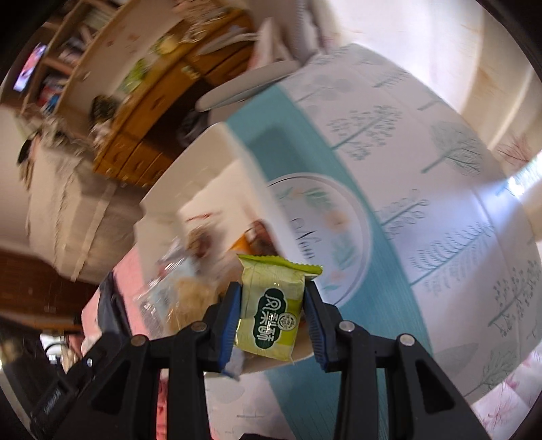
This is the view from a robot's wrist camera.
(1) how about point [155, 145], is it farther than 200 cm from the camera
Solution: no
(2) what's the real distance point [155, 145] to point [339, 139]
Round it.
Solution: Around 116 cm.
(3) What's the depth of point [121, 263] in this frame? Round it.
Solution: Close to 80 cm.
